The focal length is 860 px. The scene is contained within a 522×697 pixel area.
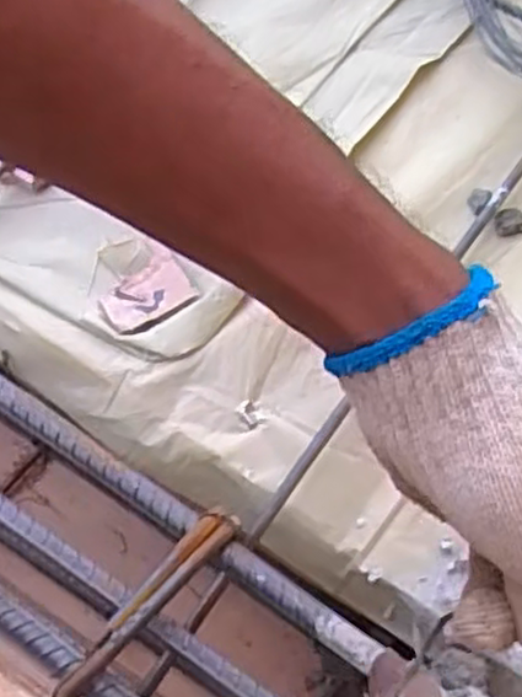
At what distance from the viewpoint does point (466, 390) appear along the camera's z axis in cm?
22.7

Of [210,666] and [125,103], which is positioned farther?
[210,666]

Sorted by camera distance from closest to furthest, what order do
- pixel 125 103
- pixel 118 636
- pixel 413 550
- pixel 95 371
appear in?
pixel 125 103 < pixel 118 636 < pixel 413 550 < pixel 95 371

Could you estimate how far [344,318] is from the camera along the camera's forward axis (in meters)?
0.24

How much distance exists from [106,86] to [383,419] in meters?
0.12

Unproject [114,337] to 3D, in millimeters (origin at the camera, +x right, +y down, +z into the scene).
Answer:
(-77, -6, 467)

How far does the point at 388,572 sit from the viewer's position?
413mm

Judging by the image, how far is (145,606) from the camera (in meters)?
0.35

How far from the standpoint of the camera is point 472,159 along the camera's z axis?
48.1 centimetres

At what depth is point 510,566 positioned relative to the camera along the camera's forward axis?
0.755 feet

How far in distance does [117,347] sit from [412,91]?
0.22 metres

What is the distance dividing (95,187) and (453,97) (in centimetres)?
31.1

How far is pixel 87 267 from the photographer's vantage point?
485 millimetres

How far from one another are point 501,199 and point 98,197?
27.7 cm

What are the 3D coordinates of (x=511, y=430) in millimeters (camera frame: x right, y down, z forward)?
(67, 22, 223)

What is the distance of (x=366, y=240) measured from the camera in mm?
228

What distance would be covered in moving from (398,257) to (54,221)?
0.31m

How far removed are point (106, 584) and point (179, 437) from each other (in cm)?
9.2

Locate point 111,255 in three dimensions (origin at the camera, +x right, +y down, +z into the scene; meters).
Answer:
(-0.081, -0.051, 0.481)

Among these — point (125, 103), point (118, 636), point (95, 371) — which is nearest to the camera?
point (125, 103)

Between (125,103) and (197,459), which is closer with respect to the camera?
(125,103)

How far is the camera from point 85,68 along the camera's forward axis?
214mm
